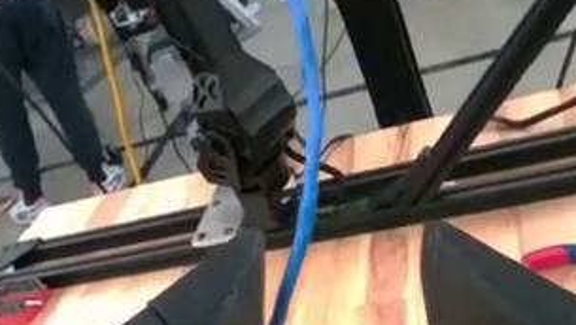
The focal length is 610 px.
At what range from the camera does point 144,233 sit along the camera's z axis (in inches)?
26.70

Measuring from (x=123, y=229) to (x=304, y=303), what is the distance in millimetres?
277

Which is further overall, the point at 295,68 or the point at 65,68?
the point at 295,68

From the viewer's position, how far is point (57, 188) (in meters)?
2.91

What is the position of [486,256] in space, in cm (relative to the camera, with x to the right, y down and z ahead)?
(2.9, 1.4, 8.8)

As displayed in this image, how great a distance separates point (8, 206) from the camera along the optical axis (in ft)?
9.71

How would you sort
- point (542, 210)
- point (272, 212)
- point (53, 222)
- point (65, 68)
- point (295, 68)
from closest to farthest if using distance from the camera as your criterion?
1. point (542, 210)
2. point (272, 212)
3. point (53, 222)
4. point (65, 68)
5. point (295, 68)

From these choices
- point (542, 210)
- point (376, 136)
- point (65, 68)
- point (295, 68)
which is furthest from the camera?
point (295, 68)

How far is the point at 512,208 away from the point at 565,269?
8.2cm

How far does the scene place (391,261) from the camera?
511 millimetres

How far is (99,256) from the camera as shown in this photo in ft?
2.22

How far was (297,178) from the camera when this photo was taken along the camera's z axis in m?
0.65

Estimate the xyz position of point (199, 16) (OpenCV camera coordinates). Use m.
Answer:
(-0.073, -0.120, 0.500)

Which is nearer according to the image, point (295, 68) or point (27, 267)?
point (27, 267)

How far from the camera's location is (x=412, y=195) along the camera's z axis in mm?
530

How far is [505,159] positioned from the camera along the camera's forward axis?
0.54 m

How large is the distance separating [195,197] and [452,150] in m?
0.34

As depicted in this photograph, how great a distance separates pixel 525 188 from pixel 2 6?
217.1 cm

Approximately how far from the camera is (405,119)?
0.98 metres

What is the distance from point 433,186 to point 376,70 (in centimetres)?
45.8

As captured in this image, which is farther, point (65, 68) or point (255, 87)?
point (65, 68)

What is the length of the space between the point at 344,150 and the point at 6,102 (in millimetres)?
2026

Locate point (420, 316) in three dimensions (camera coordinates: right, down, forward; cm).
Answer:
(9.8, 11.3, 45.2)
